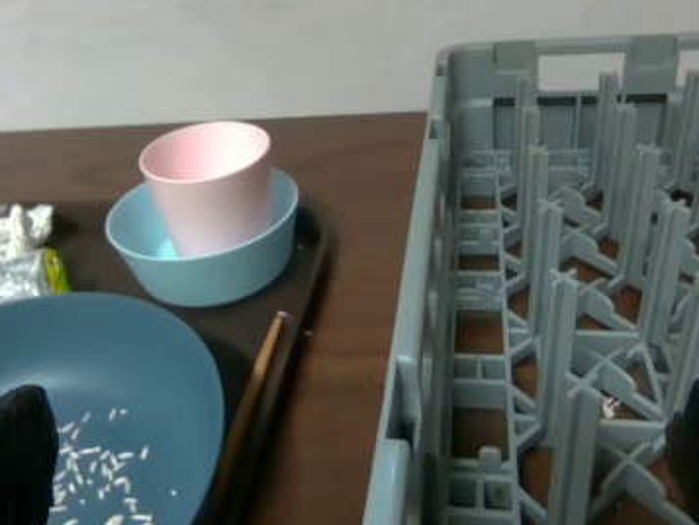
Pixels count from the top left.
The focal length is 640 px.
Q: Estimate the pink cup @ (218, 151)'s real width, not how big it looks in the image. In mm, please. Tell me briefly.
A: 65 mm wide.
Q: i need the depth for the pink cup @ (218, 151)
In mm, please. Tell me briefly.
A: Roughly 391 mm from the viewpoint.
